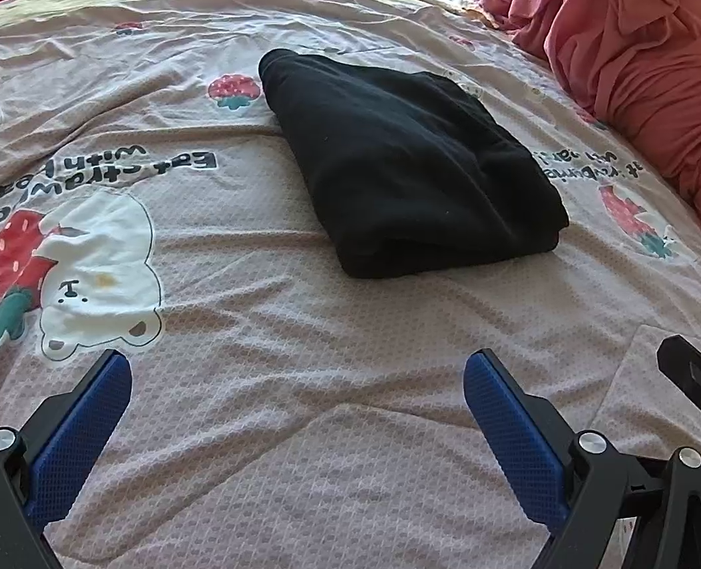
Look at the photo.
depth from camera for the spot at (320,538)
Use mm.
About 154 mm.
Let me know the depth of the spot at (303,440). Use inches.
7.3 in, roughly.
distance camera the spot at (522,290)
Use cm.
Looks like 28.1 cm.
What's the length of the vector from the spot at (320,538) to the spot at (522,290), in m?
Roughly 0.213 m.
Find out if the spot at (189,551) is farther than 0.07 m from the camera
Yes
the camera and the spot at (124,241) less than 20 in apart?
Yes
